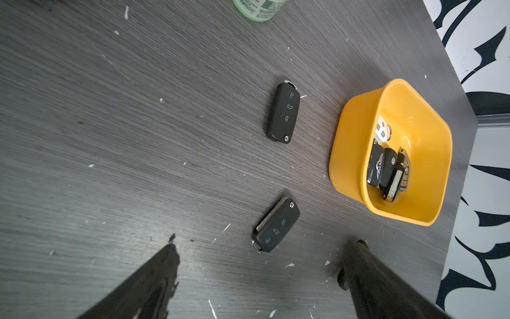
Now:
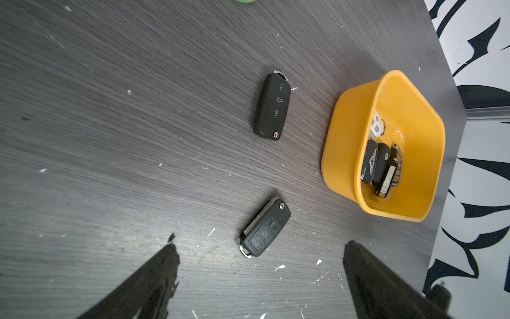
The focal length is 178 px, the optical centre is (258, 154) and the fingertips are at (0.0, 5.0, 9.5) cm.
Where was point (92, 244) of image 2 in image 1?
[126, 232]
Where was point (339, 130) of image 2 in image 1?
[345, 134]
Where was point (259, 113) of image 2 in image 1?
[271, 119]
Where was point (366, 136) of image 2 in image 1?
[371, 141]
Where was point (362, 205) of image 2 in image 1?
[369, 207]
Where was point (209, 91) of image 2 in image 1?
[227, 99]
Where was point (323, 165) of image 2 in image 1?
[331, 168]
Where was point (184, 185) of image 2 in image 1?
[204, 182]
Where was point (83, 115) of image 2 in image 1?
[124, 120]
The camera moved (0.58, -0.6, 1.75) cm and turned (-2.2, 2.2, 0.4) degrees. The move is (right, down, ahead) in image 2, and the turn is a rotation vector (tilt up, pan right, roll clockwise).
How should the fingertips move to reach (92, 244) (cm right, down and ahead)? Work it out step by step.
Same point in image 1: (126, 232)
Lens distortion: small
With the camera's turn undone = (126, 232) rotated by (2.2, -2.2, -0.4) degrees = (118, 227)
Disparity in x = 118 - 92 = 26 px
Pixels from centre = 118 - 258 = -140 px
Depth = (focal length * move right - pixels from centre * move ahead) / disparity = (178 * 0.58 - (-140) * 1.75) / 26 = (103.24 - (-245)) / 26 = 348.24 / 26 = 13.4 cm
Right of the camera: about -12.6 cm
Down from the camera: about 6.4 cm
Offset = (right, down, depth) - fingertips = (-12.6, 6.4, 13.4) - (0.0, 5.0, 9.5) = (-12.6, 1.4, 3.9) cm
Would closing now pinch that exact spot? no
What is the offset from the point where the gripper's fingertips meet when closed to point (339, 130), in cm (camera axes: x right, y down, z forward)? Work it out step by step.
Same point in image 1: (345, 134)
Lens distortion: small
With the camera's turn undone = (345, 134) rotated by (2.2, -2.2, -0.4) degrees = (337, 127)
Disparity in y = 127 - 130 = -3 px, too small to triangulate
Estimated depth: about 22.7 cm
Right of the camera: about 10.2 cm
Down from the camera: about -2.9 cm
Offset = (right, down, depth) - fingertips = (10.2, -2.9, 22.7) - (0.0, 5.0, 9.5) = (10.2, -7.9, 13.2) cm
Would closing now pinch that exact spot? no
